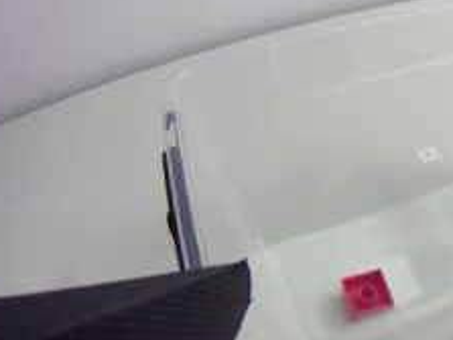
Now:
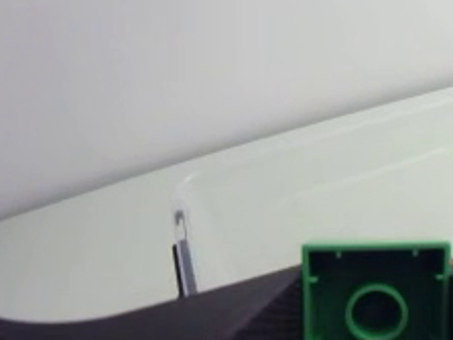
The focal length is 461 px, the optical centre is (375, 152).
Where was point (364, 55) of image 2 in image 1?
out of view
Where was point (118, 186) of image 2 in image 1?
[106, 89]
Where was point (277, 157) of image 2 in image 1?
[284, 52]
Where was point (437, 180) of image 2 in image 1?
out of view
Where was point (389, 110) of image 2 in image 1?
[397, 11]
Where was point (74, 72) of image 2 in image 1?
out of view
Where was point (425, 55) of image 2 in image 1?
out of view
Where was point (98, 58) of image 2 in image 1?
out of view
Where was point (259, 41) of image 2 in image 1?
out of view
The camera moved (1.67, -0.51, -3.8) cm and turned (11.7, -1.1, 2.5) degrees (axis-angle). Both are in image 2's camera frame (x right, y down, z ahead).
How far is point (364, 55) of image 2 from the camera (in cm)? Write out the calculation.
Match in image 1: out of view, so can't triangulate
Depth ≈ 65.5 cm
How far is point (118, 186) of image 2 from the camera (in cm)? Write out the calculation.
Match in image 1: (106, 89)
Lens distortion: too large to triangulate
Depth ≈ 56.0 cm
